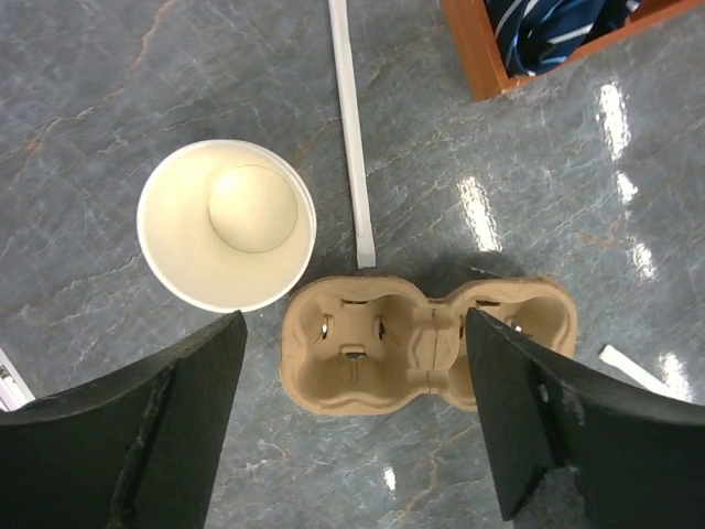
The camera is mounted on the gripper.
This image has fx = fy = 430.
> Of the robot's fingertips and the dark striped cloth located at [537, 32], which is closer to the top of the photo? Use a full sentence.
The dark striped cloth located at [537, 32] is nearer the top of the photo than the robot's fingertips.
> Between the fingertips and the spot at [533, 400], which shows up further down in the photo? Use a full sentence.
The spot at [533, 400] is further down in the photo.
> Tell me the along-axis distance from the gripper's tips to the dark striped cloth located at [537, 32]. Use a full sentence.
In the pointing direction, the distance still to close between the jaws and the dark striped cloth is 8 in.
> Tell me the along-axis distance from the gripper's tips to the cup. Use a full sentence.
In the pointing direction, the distance still to close between the jaws and the cup is 6 in.
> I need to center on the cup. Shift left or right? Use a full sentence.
The cup lies to the gripper's left.
